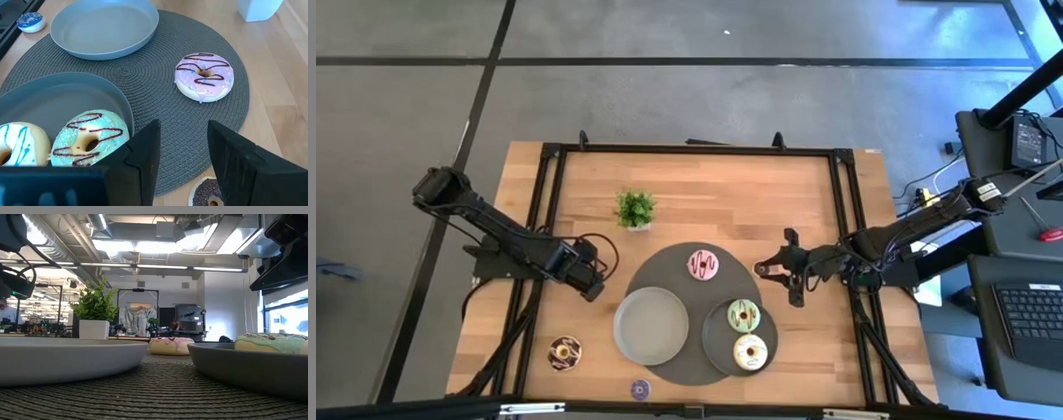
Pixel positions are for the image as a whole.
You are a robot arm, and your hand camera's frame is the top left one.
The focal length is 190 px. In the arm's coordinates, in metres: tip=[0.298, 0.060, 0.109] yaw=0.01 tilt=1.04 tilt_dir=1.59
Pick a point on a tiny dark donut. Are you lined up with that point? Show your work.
Tiny dark donut: at (208, 195)
Going straight down, the gripper lands at: (180, 188)
Error right in the image ≈ 0.026 m
Error up in the image ≈ -0.010 m
Image right, in the arm's axes = (cos(yaw), sin(yaw)) = (cos(0.01), sin(0.01)) = (1.000, 0.010)
Image up, in the arm's axes = (-sin(yaw), cos(yaw)) = (-0.010, 1.000)
Move = error right × image right + error up × image up = 0.026 × (1.000, 0.010) + (-0.010) × (-0.010, 1.000) = (0.026, -0.010) m
New position = tip + move = (0.298, 0.060) + (0.026, -0.010) = (0.324, 0.050) m
Length of the move = √(0.026² + (-0.010)²) = 0.028 m
Lined up (within 0.02 m)? 0.028 ≥ 0.02, so no
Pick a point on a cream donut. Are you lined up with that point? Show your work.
Cream donut: at (4, 145)
Going straight down, the gripper lands at: (180, 188)
Error right in the image ≈ -0.180 m
Error up in the image ≈ 0.032 m
Image right, in the arm's axes = (cos(yaw), sin(yaw)) = (cos(0.01), sin(0.01)) = (1.000, 0.010)
Image up, in the arm's axes = (-sin(yaw), cos(yaw)) = (-0.010, 1.000)
Move = error right × image right + error up × image up = -0.180 × (1.000, 0.010) + 0.032 × (-0.010, 1.000) = (-0.180, 0.030) m
New position = tip + move = (0.298, 0.060) + (-0.180, 0.030) = (0.118, 0.090) m
Length of the move = √((-0.180)² + 0.030²) = 0.182 m
Lined up (within 0.02 m)? 0.182 ≥ 0.02, so no
